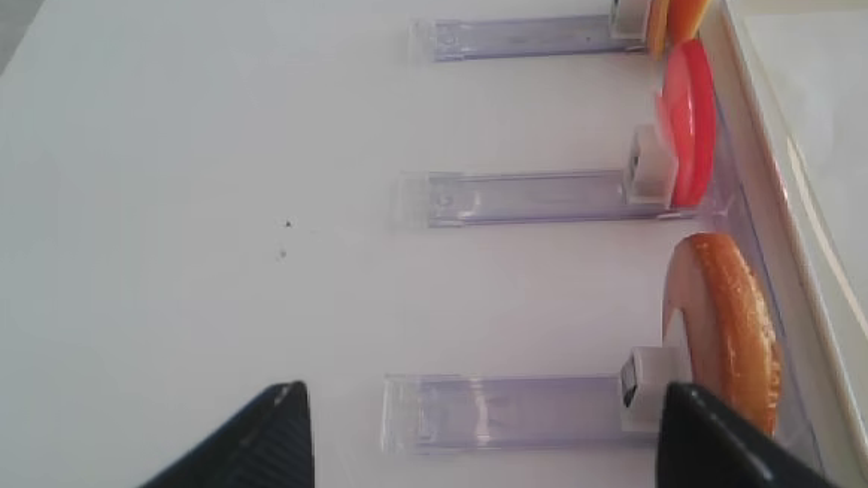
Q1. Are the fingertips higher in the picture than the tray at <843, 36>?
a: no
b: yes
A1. a

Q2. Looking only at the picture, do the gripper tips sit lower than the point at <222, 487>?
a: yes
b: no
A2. b

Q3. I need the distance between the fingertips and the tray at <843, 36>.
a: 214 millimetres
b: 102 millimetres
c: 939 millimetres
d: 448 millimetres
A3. d

